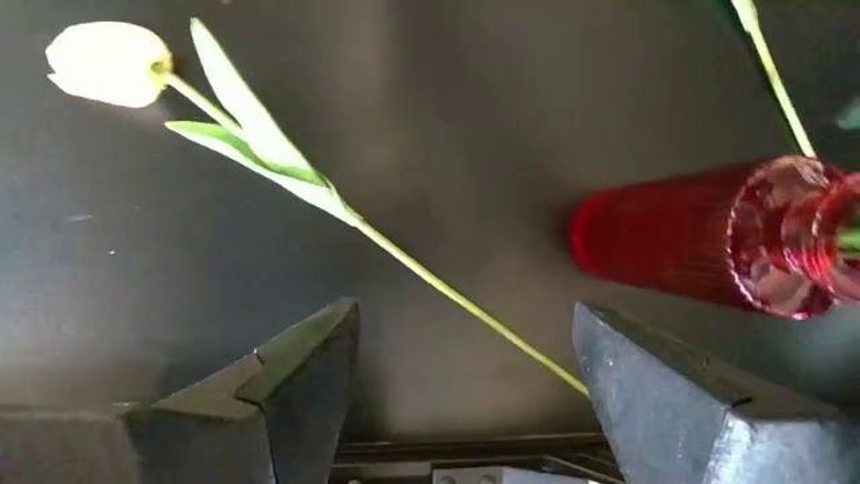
Estimate the distance from the fingertips to the cream tulip at column 109, row 55. Round it.
21 cm
Estimate the distance from the fingertips to the leaf at column 266, row 140. Round it.
15 cm
Estimate the distance from the fingertips to the red vase. Round it.
9 cm
